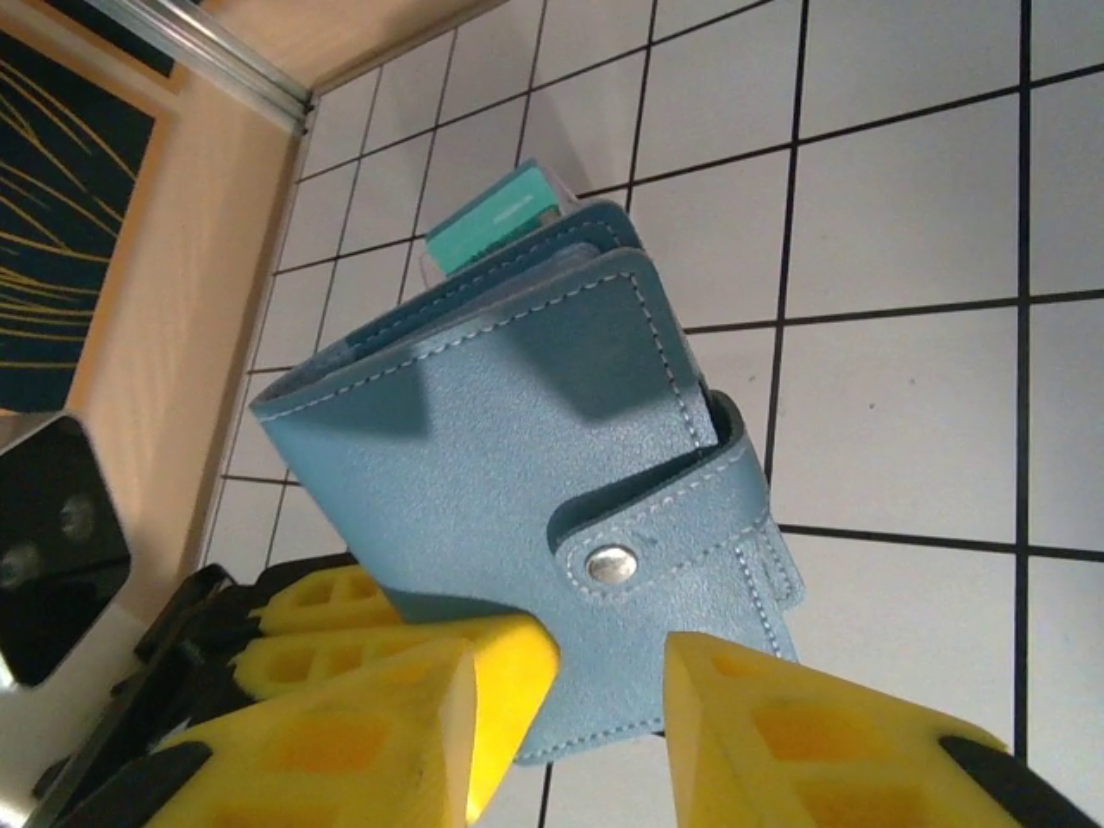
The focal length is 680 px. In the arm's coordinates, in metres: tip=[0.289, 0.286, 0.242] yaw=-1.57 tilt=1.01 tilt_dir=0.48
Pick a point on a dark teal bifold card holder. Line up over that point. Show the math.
Dark teal bifold card holder: pixel (514, 444)
Spot straight below the gripper: (915, 681)
Offset right in the picture ≈ -0.014 m
Offset up in the picture ≈ 0.038 m
Picture right, in the arm's axes = (cos(yaw), sin(yaw)) = (cos(-1.57), sin(-1.57)) = (0.001, -1.000)
Picture up, in the arm's axes = (-sin(yaw), cos(yaw)) = (1.000, 0.001)
Move = offset right * picture right + offset up * picture up = -0.014 * (0.001, -1.000) + 0.038 * (1.000, 0.001) = (0.038, 0.014) m
Target = tip + move = (0.289, 0.286) + (0.038, 0.014) = (0.327, 0.300) m
Distance to move = sqrt(0.038^2 + 0.014^2) = 0.040 m
Lined up to begin with (within 0.02 m)? 0.040 >= 0.02, so no
